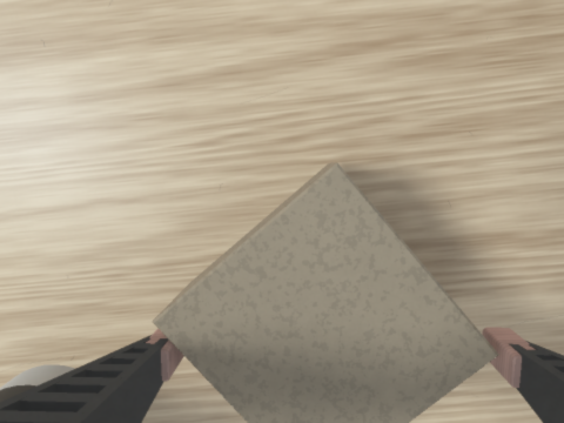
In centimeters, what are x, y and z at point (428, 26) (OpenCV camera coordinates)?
(5.6, -7.1, 13.6)

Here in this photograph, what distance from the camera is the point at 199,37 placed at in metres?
0.142

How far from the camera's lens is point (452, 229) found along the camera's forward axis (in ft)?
0.477

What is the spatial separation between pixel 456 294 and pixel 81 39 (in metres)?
0.182

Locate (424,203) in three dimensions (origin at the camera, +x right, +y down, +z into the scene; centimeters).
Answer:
(5.8, -0.3, 14.5)

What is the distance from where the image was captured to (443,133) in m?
0.141

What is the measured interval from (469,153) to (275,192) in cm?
7.9

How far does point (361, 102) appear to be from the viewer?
0.141m

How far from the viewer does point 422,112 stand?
14.0 cm

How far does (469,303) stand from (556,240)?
0.043 meters

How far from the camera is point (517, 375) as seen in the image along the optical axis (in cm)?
10.6

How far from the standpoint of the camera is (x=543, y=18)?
0.133 m

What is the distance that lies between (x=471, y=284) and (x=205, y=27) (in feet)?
0.488

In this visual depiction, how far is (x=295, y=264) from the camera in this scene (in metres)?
0.110
